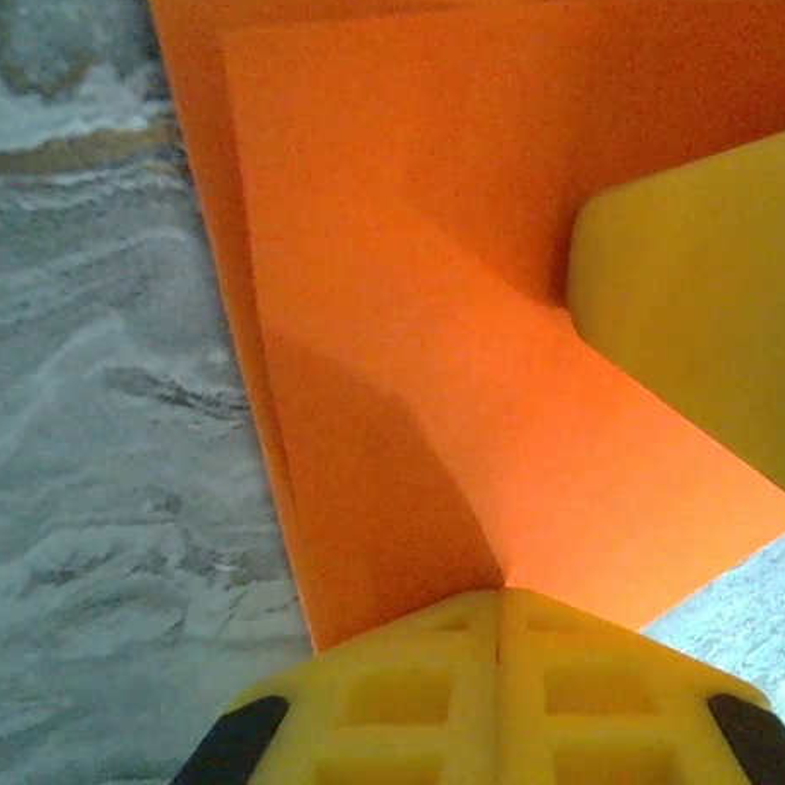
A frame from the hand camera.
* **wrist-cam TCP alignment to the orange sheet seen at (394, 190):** Left by 10mm / up by 60mm
